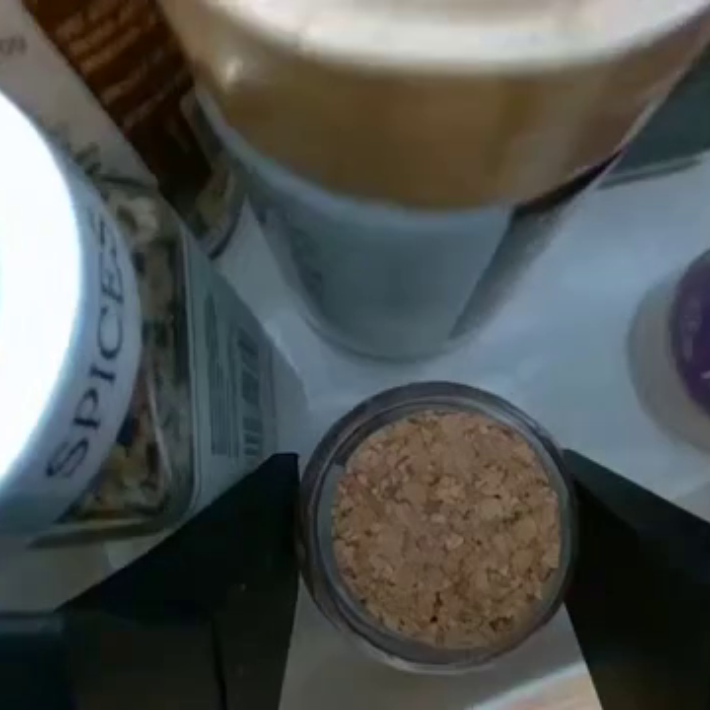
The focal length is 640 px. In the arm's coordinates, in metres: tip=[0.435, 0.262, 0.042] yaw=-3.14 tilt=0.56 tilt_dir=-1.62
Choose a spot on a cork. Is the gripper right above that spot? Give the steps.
Cork: pixel (444, 529)
Going straight down, the gripper lands at: (417, 473)
Offset right in the image ≈ 0.000 m
Offset up in the image ≈ -0.008 m
Image right, in the arm's axes = (cos(yaw), sin(yaw)) = (cos(-3.14), sin(-3.14)) = (-1.000, -0.002)
Image up, in the arm's axes = (-sin(yaw), cos(yaw)) = (0.002, -1.000)
Move = offset right * image right + offset up * image up = 0.000 * (-1.000, -0.002) + (-0.008) * (0.002, -1.000) = (0.000, 0.008) m
New position = tip + move = (0.435, 0.262) + (0.000, 0.008) = (0.435, 0.270) m
Distance to move = sqrt(0.000^2 + 0.008^2) = 0.008 m
Lined up (within 0.02 m)? 0.008 < 0.02, so yes
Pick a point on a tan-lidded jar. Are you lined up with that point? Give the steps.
Tan-lidded jar: pixel (452, 79)
Going straight down, the gripper lands at: (417, 473)
Offset right in the image ≈ -0.005 m, after correcting for the viewing angle (in raw pixels, the point is right of the landing spot)
Offset up in the image ≈ 0.026 m
Image right, in the arm's axes = (cos(yaw), sin(yaw)) = (cos(-3.14), sin(-3.14)) = (-1.000, -0.002)
Image up, in the arm's axes = (-sin(yaw), cos(yaw)) = (0.002, -1.000)
Move = offset right * image right + offset up * image up = -0.005 * (-1.000, -0.002) + 0.026 * (0.002, -1.000) = (0.005, -0.026) m
New position = tip + move = (0.435, 0.262) + (0.005, -0.026) = (0.440, 0.236) m
Distance to move = sqrt(0.005^2 + (-0.026)^2) = 0.026 m
Lined up (within 0.02 m)? 0.026 >= 0.02, so no
